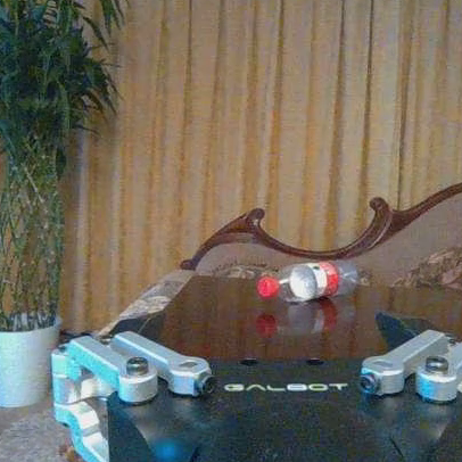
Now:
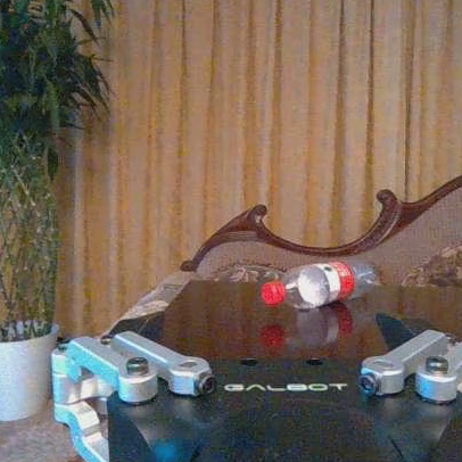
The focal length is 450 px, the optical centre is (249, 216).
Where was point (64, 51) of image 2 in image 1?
[75, 56]
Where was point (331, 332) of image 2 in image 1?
[318, 324]
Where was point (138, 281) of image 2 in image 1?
[138, 278]
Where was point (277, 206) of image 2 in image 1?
[274, 210]
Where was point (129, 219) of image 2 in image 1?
[131, 218]
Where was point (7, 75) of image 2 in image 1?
[21, 77]
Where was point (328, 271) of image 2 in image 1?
[316, 270]
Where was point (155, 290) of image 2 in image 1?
[155, 287]
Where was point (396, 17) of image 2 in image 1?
[394, 32]
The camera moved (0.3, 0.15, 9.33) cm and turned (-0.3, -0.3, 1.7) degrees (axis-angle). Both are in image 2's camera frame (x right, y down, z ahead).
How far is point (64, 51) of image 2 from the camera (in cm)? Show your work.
Match in image 1: (75, 56)
Lens distortion: small
Without the rotation = (75, 56) rotated by (0.3, 0.3, -1.7) degrees = (73, 59)
Shift in x = 73 − 64 = 9 px, too small to triangulate
Depth ≈ 184.7 cm
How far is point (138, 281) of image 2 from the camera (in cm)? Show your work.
Match in image 1: (138, 278)
Lens distortion: small
Without the rotation = (138, 278) rotated by (0.3, 0.3, -1.7) degrees = (142, 279)
Shift in x = 142 − 138 = 4 px, too small to triangulate
Depth ≈ 258.5 cm
